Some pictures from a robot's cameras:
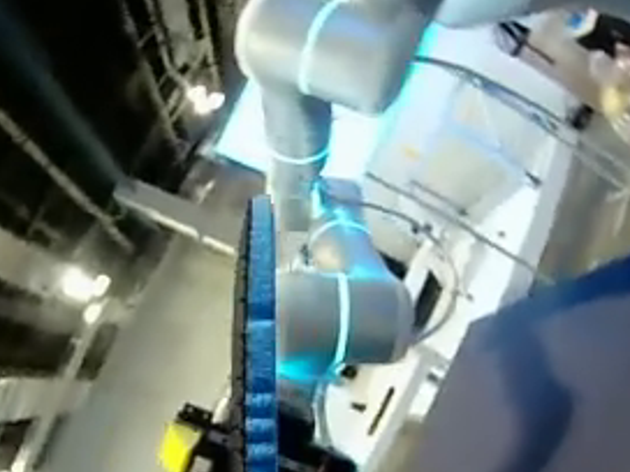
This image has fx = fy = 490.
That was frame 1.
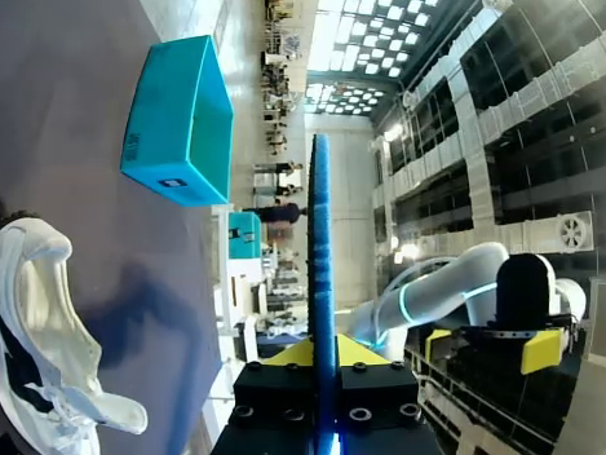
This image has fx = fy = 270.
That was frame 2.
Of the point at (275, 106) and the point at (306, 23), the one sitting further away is the point at (275, 106).
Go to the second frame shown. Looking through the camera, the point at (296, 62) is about 6.84 m away.
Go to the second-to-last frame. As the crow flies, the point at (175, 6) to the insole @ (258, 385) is 6.73 m.
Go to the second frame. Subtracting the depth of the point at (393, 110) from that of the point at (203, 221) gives -6.65 m.
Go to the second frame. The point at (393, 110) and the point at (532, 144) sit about 4.95 m from each other.
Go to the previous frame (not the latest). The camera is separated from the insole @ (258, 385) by 0.09 m.
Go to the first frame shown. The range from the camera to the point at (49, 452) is 6.16 m.
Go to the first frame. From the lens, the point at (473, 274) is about 3.54 m away.
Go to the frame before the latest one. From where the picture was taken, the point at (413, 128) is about 3.66 m away.
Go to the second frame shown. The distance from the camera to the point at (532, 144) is 3.33 m.
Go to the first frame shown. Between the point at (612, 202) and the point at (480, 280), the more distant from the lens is the point at (480, 280).
